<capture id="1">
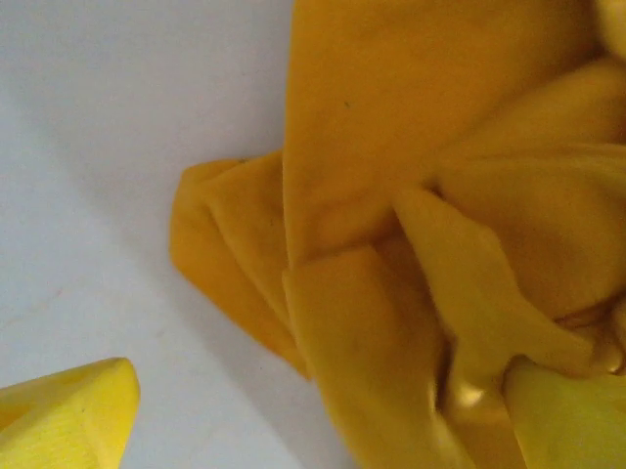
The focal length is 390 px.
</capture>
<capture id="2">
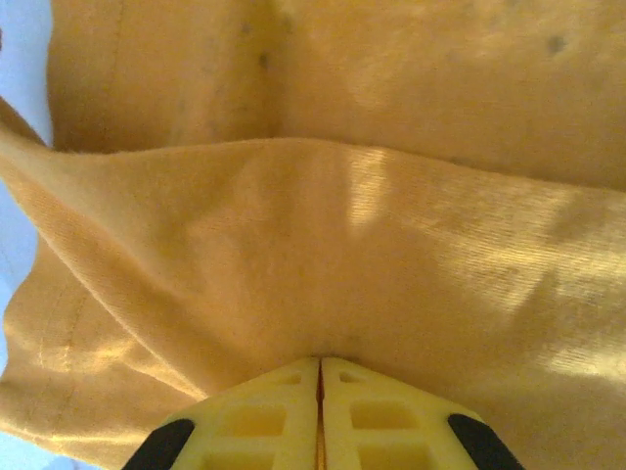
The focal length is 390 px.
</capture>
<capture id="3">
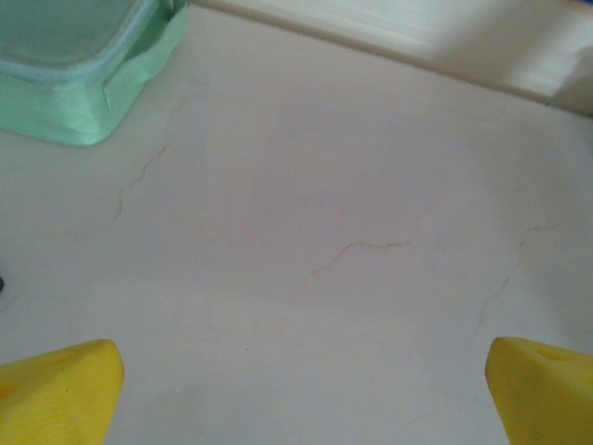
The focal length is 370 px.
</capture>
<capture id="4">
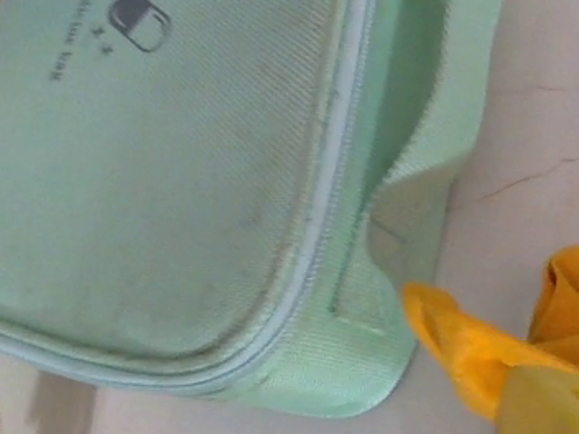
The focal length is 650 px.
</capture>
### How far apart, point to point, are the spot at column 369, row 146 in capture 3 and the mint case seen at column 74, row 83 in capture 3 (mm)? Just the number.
300

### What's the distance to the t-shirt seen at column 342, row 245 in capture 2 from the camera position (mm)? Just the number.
89

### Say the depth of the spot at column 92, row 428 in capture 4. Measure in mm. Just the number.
312

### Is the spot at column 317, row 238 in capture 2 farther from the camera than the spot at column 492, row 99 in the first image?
Nope.

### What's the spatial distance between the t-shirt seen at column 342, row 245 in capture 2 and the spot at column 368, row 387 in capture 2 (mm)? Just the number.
31

